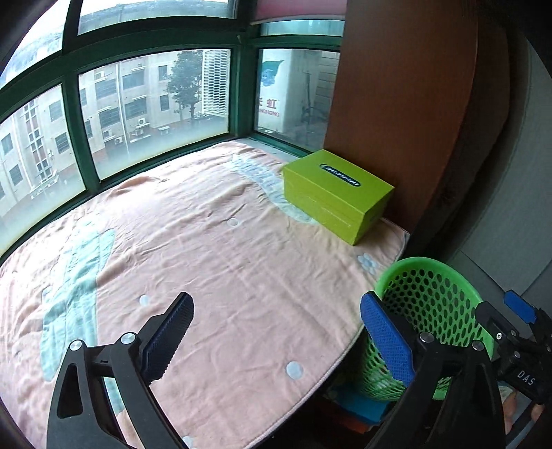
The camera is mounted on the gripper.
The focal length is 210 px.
Query: Am I right that the spot at pixel (214,194) is closer to the camera than the spot at pixel (430,98), or not?
Result: No.
Query: Report the depth value at the spot at pixel (344,311). In mm, please.
Result: 300 mm.
Query: What distance separates the spot at pixel (258,206) from the camera, in mm?
Result: 479 mm.
